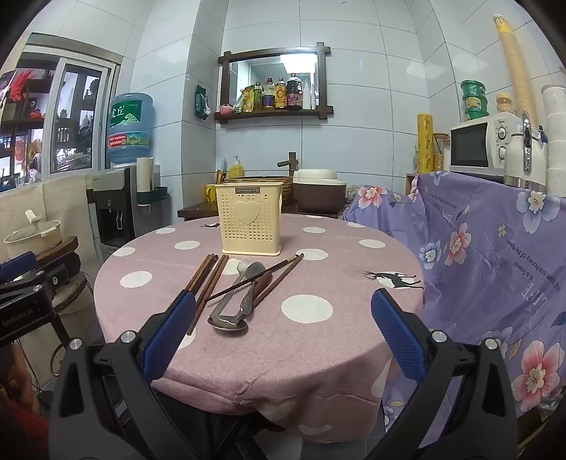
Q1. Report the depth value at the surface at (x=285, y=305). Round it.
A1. ~30 centimetres

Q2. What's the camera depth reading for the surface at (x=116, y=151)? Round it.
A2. ~83 centimetres

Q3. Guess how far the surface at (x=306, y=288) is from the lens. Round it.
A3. ~35 centimetres

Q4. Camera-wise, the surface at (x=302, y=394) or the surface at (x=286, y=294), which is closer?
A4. the surface at (x=302, y=394)

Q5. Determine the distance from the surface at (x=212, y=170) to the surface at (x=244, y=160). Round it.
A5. ~23 centimetres

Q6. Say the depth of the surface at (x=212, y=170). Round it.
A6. ~140 centimetres

